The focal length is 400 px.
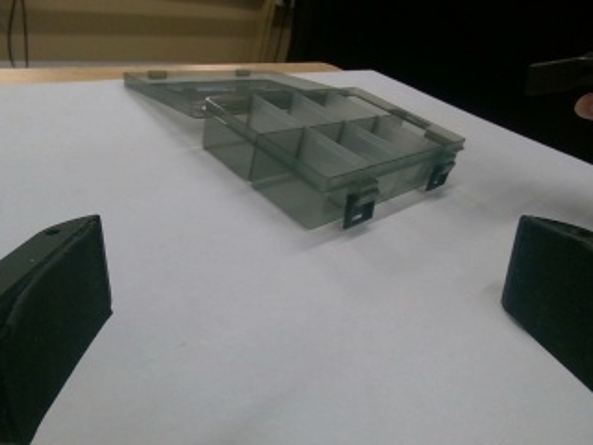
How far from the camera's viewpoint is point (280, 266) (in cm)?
22.8

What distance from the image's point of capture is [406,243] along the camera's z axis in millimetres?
280

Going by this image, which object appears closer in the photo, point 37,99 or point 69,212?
point 69,212

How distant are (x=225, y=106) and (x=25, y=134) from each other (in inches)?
5.81

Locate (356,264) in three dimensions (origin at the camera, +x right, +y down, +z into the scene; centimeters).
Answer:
(3.6, 2.5, 24.7)

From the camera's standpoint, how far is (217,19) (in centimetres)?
160.0

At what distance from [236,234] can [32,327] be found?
181 millimetres

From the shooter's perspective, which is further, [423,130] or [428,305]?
[423,130]

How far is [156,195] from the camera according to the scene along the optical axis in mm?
253

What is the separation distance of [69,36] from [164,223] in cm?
142.4

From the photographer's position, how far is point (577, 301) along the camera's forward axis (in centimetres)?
8.1

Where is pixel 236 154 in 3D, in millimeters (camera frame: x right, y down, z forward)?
(-45, -50, 292)

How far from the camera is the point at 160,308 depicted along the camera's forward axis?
7.16 inches

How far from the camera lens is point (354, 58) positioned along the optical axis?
132.4 centimetres

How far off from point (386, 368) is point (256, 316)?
2.55 inches

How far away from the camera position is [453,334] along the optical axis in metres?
0.219

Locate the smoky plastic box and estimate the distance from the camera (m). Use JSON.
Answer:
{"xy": [328, 154], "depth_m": 0.289}

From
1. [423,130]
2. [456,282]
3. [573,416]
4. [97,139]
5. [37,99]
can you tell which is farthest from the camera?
[423,130]
